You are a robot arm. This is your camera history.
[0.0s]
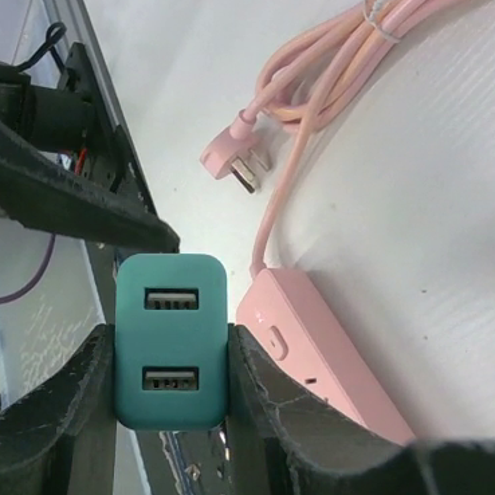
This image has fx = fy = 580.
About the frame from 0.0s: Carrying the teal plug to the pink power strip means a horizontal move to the right in the frame.
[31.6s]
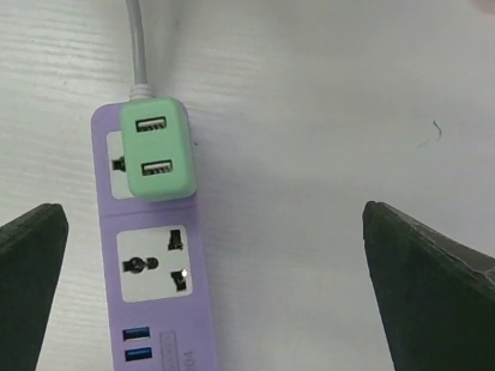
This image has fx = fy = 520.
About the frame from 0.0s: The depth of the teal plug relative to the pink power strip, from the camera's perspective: closer.
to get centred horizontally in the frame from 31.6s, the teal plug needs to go right.
